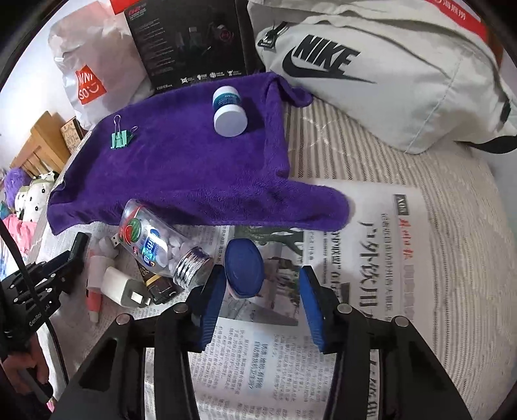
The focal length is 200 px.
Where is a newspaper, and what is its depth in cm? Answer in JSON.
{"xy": [264, 368], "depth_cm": 10.6}
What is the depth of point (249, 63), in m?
0.28
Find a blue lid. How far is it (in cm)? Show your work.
Pixel: (243, 258)
Endpoints: (242, 238), (246, 297)
Size in pixels = √((246 − 242)² + (297 − 238)²) = 59 px
True size ≈ 3.7 cm
Depth = focal length × true size ÷ size in pixels = 200 × 3.7 ÷ 59 = 12.5 cm
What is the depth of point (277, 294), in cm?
13.2
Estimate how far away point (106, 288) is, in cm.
11.7
